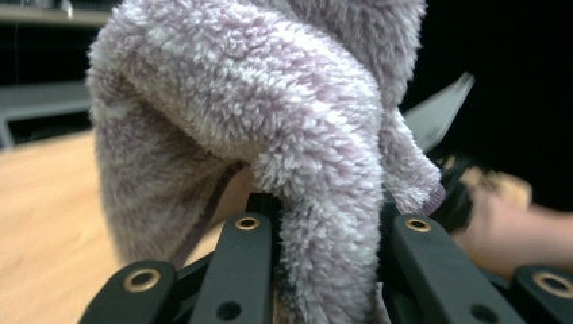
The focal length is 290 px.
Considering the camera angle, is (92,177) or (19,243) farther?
(92,177)

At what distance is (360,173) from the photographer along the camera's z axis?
2.87 inches

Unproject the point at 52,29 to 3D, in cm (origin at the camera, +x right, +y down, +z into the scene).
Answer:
(-111.4, -63.5, 138.2)

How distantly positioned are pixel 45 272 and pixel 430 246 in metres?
0.298

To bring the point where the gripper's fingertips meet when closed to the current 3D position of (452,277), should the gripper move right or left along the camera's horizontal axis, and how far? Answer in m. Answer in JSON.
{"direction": "right", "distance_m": 0.021}

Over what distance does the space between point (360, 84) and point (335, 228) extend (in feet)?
0.124

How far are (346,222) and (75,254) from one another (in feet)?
0.928

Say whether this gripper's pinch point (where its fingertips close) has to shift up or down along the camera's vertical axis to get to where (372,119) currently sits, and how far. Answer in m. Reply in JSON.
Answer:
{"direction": "up", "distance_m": 0.019}

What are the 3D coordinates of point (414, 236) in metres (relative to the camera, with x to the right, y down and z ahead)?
(0.030, 0.017, 0.068)

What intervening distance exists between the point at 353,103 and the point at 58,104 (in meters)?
1.916

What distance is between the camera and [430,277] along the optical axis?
0.055 m

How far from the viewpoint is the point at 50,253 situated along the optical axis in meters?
0.257

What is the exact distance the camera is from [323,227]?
71 mm

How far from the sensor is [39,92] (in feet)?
4.776

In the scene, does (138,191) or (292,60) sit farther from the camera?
(138,191)

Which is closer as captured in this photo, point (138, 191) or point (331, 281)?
point (331, 281)

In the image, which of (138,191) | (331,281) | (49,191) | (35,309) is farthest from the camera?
(49,191)

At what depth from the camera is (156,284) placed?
0.056m

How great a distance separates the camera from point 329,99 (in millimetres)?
74

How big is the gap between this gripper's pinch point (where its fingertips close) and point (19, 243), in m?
0.298

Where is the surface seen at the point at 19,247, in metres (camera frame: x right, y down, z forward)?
(-0.237, 0.075, 0.258)

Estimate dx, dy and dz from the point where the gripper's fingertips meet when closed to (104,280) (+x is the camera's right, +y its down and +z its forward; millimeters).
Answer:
(-159, 89, 125)

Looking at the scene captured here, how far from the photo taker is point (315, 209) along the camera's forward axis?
2.86 inches

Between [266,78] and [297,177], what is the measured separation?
0.086 feet

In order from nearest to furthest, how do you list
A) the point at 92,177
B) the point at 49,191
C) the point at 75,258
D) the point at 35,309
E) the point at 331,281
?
the point at 331,281, the point at 35,309, the point at 75,258, the point at 49,191, the point at 92,177

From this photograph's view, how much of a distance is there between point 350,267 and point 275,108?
43mm

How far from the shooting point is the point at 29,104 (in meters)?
1.434
